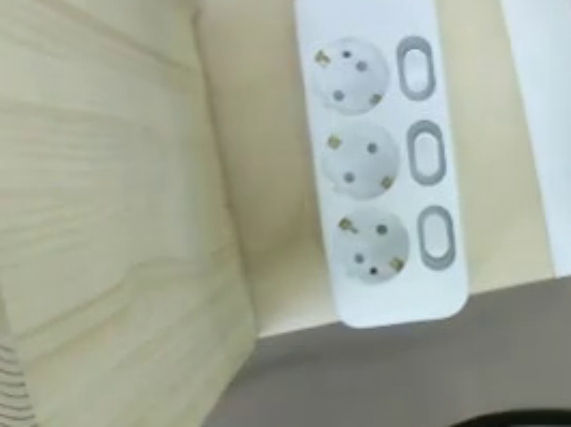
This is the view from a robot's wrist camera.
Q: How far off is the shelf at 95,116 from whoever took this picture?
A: approx. 24.0 centimetres
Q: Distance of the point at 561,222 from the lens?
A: approx. 40.7 centimetres
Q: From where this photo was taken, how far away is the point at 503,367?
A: approx. 46.6 centimetres
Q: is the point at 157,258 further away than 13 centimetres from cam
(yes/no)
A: yes
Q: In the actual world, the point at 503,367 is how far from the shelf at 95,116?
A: approx. 32.5 centimetres
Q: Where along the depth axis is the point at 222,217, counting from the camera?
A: approx. 39.6 centimetres
